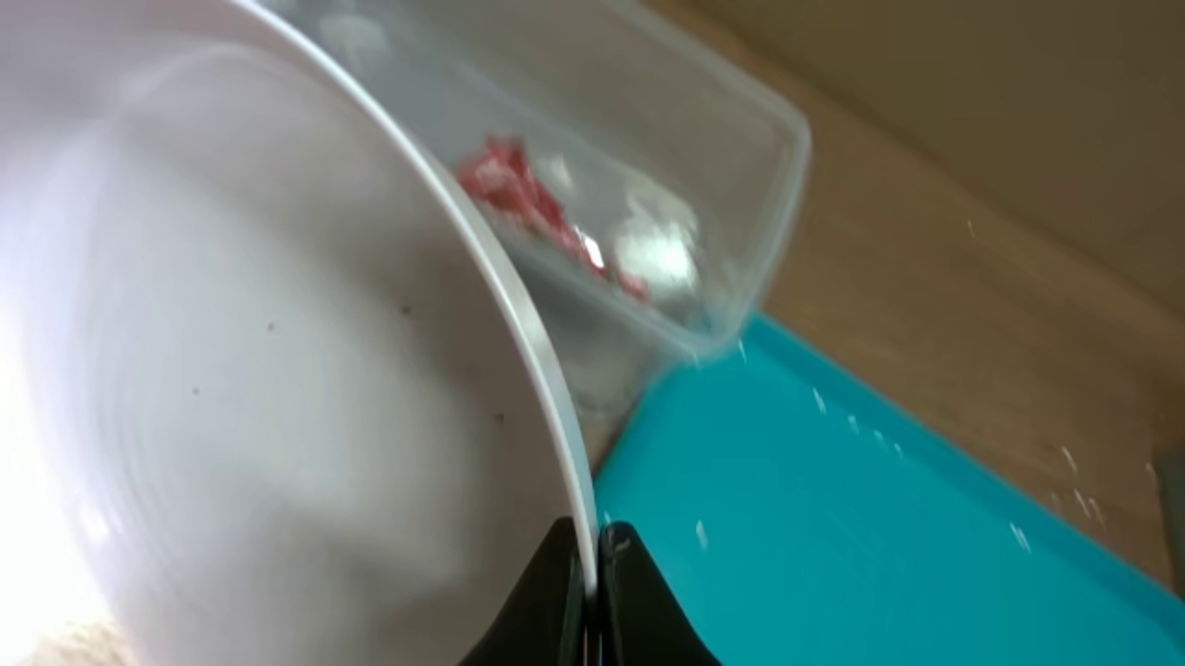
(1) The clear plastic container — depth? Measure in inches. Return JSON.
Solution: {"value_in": 15.7}
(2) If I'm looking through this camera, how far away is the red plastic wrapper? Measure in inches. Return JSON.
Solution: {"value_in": 13.1}
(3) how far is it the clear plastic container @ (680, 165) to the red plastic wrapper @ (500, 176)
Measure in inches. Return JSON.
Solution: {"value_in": 5.1}
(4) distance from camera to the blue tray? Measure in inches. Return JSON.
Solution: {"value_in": 13.3}
